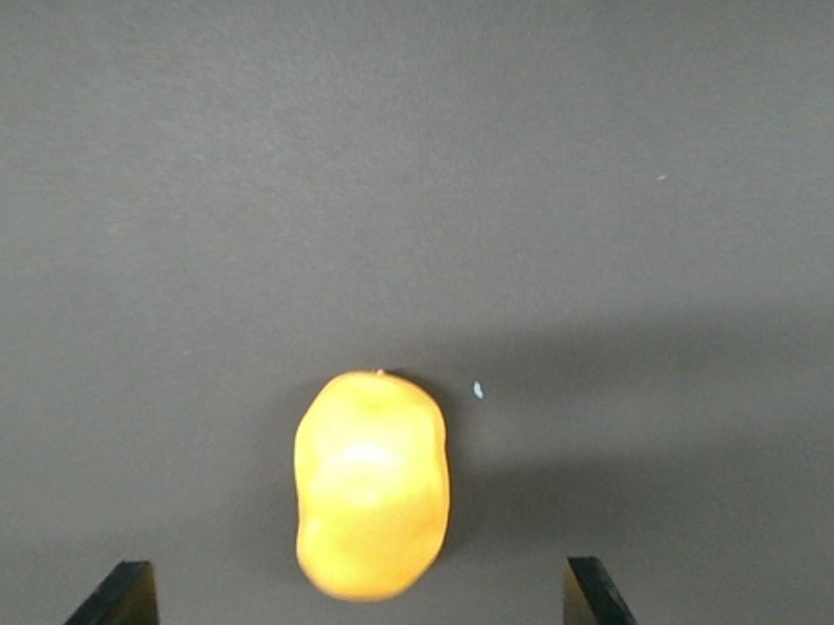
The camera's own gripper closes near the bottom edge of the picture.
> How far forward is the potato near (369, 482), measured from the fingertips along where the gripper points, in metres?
0.098
